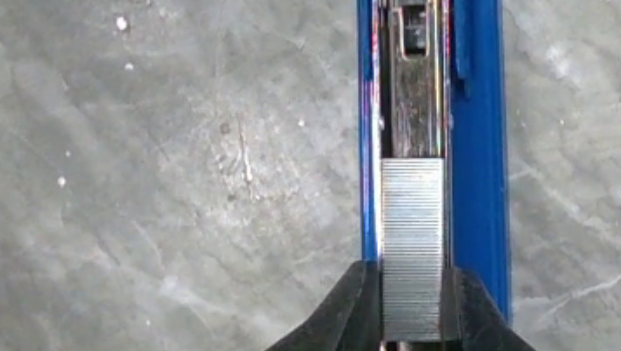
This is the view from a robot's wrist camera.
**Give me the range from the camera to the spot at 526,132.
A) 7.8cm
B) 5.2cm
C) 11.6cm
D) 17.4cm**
D

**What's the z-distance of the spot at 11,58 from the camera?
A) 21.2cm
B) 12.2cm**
A

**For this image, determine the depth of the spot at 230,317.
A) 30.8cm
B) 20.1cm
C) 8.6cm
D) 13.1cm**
B

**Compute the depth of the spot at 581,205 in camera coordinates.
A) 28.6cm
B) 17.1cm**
B

